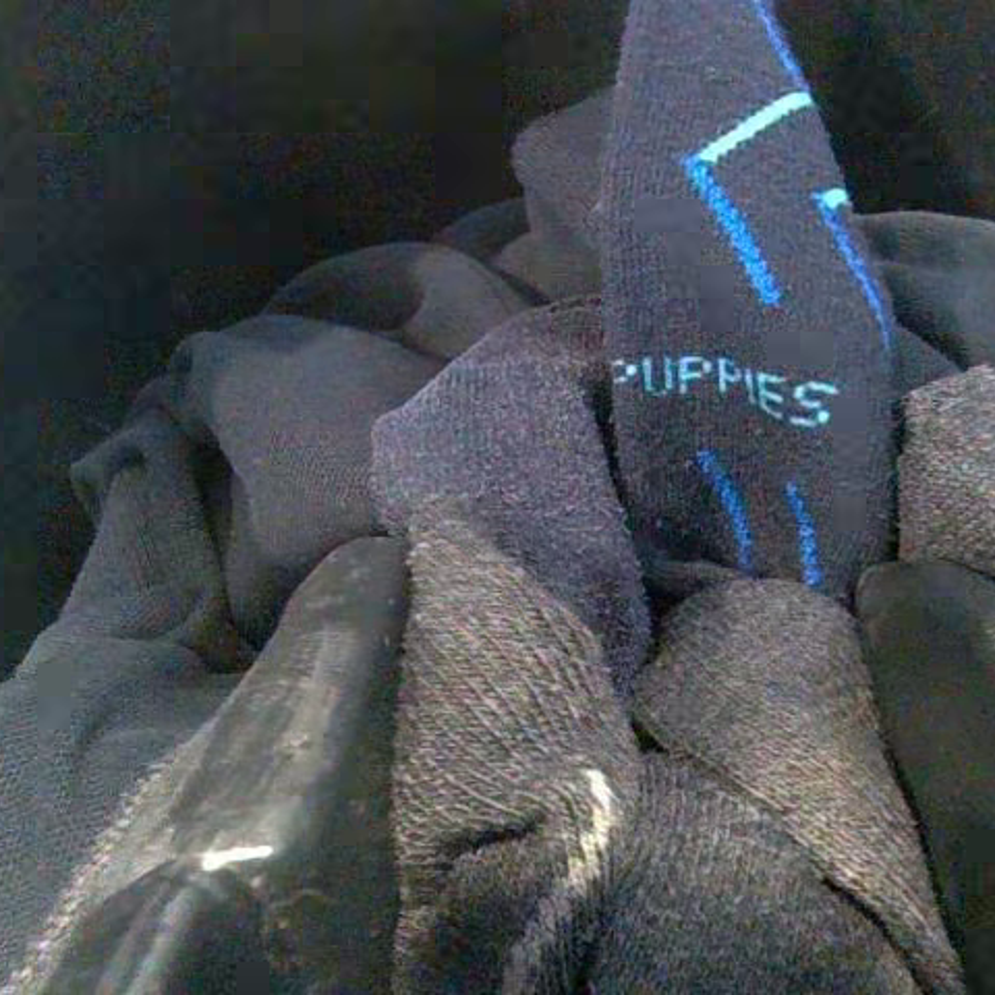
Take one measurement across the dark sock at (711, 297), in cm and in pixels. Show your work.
Actual span: about 3.4 cm
Edge pixels: (603, 303), (883, 290)
Span in the image = sqrt((883 - 603)^2 + (303 - 290)^2) = 280 px
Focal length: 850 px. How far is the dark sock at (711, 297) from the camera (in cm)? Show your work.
Depth = focal length * actual span / span in the image = 850 * 3.4 / 280 = 10.3 cm
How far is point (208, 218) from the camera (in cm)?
17.5
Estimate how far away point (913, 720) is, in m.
0.084
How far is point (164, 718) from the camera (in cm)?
10.5
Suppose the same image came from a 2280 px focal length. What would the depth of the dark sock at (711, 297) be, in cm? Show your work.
Depth = focal length * actual span / span in the image = 2280 * 3.4 / 280 = 27.7 cm
